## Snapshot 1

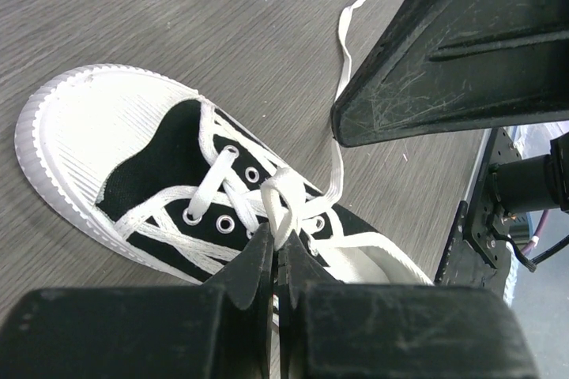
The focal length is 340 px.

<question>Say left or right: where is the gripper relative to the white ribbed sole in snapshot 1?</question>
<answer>right</answer>
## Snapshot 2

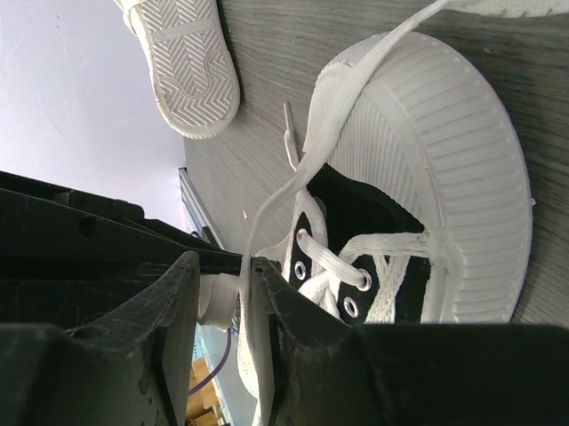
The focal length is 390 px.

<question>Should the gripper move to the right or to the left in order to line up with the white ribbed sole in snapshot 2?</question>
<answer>right</answer>
